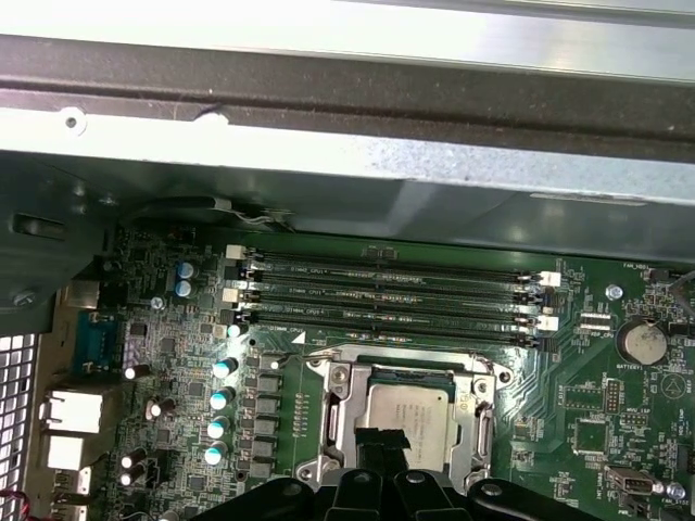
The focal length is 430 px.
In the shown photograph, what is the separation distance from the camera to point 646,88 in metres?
0.066

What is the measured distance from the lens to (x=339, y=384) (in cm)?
20.7

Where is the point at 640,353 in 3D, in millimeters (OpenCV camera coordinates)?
(142, 42, 206)

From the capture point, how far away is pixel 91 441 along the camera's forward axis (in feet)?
0.631

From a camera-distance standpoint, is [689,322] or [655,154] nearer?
[655,154]

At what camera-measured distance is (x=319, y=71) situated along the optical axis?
0.220 ft

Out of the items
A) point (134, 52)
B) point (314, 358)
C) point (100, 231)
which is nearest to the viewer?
point (134, 52)

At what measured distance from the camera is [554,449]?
21.0cm

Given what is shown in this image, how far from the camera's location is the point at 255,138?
0.069 metres

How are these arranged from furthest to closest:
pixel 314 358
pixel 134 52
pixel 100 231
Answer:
pixel 314 358 > pixel 100 231 > pixel 134 52

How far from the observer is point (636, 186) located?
68 mm

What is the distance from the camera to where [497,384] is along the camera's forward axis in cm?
21.2

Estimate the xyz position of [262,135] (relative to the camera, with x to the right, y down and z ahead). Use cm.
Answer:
(-1.3, -2.1, 6.9)

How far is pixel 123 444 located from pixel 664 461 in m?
0.267

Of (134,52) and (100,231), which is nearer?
(134,52)

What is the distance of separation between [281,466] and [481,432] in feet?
0.324

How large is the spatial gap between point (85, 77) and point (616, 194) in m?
0.087

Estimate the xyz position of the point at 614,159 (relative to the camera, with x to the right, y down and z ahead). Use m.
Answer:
(0.043, -0.017, 0.068)

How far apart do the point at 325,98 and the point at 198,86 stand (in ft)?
0.066

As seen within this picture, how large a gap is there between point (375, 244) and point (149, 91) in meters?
0.156

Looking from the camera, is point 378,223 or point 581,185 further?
point 378,223

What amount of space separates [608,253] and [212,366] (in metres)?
0.201

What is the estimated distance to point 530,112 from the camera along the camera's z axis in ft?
0.219
